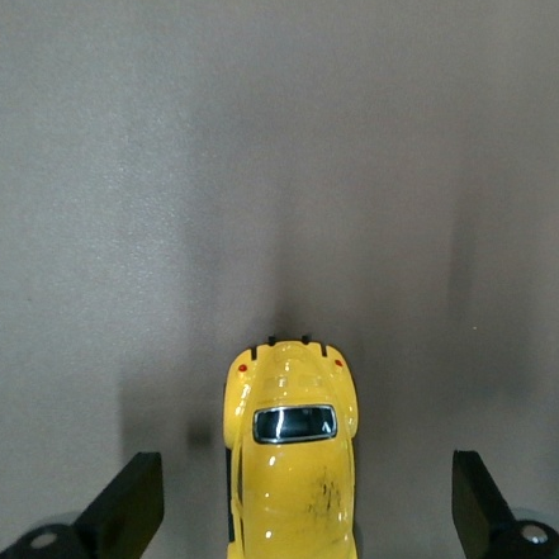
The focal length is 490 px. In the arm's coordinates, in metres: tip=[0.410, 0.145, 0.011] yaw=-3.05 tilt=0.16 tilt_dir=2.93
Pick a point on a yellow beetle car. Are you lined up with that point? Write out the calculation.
Yellow beetle car: pixel (292, 472)
Spot straight below the gripper: (309, 461)
Gap right in the image ≈ -0.007 m
Gap up in the image ≈ 0.004 m
Image right, in the arm's axes = (cos(yaw), sin(yaw)) = (cos(-3.05), sin(-3.05)) = (-0.996, -0.091)
Image up, in the arm's axes = (-sin(yaw), cos(yaw)) = (0.091, -0.996)
Move = gap right · image right + gap up · image up = -0.007 · (-0.996, -0.091) + 0.004 · (0.091, -0.996) = (0.007, -0.003) m
Target = tip + move = (0.410, 0.145) + (0.007, -0.003) = (0.417, 0.142) m
Distance to move = √(0.007² + (-0.003)²) = 0.008 m
Lined up (within 0.02 m)? 0.008 < 0.02, so yes
